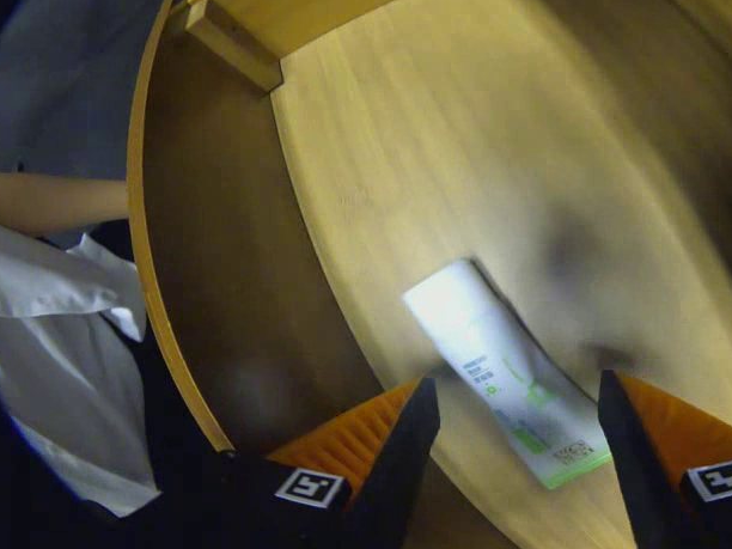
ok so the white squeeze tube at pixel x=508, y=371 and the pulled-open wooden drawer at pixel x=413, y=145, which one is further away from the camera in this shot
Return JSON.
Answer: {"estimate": "pulled-open wooden drawer"}
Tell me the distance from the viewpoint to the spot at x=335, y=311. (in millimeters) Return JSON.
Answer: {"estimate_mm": 209}
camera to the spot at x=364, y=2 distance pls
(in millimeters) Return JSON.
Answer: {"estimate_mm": 205}
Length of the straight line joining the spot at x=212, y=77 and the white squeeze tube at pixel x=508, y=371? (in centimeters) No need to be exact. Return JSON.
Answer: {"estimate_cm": 23}
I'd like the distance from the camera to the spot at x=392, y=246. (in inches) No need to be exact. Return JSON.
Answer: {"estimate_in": 8}
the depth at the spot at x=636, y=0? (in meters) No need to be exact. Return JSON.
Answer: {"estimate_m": 0.14}
